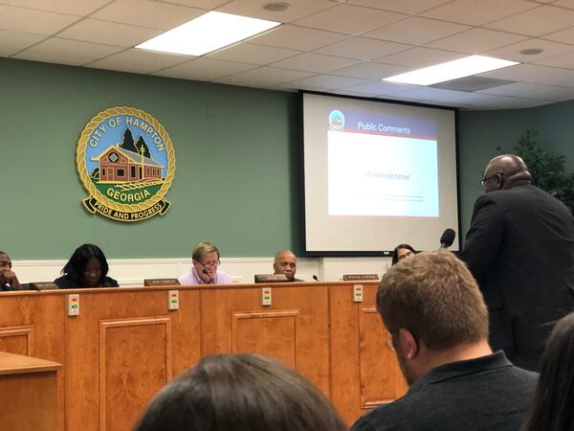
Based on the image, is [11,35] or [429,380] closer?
[429,380]

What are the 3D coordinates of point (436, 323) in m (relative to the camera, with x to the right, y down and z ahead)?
(0.32, 0.23, 1.76)

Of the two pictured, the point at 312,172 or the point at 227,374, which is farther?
the point at 312,172

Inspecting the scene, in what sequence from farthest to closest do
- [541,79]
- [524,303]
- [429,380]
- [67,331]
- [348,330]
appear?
1. [541,79]
2. [348,330]
3. [67,331]
4. [524,303]
5. [429,380]

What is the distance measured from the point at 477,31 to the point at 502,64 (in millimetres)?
1237

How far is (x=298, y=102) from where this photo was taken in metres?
8.60

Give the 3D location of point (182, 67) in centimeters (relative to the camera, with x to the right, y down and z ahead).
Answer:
(-93, -132, 743)

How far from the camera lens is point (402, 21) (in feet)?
19.9

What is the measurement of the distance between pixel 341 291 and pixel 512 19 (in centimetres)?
236

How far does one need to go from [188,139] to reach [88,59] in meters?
1.30

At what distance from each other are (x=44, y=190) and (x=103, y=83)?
3.67ft

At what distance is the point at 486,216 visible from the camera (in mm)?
3350

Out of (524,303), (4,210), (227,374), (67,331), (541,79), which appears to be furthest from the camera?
(541,79)

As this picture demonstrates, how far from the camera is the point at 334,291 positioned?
5539mm

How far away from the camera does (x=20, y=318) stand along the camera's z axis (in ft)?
14.5

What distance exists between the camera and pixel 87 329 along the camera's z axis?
15.2 ft

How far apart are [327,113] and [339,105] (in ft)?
0.55

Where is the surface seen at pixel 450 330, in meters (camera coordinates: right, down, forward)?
(0.34, 0.24, 1.75)

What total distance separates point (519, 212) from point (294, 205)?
17.4ft

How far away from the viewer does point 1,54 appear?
22.5ft

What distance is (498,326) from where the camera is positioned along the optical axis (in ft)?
10.7

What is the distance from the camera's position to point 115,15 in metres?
5.79

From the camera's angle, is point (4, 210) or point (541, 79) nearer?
point (4, 210)
